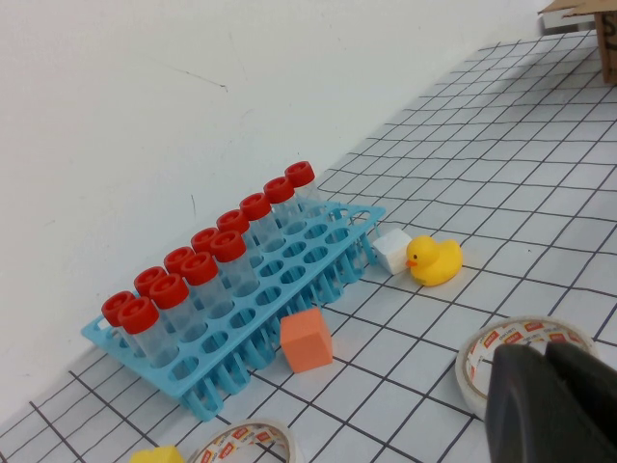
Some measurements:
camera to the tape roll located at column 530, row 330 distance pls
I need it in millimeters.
420 mm
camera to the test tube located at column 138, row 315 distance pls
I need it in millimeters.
460 mm
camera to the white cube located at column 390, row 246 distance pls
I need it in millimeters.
559 mm
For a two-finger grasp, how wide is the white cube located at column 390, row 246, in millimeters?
36 mm
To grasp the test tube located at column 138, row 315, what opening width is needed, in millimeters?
23 mm
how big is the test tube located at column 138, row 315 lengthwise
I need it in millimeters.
60 mm
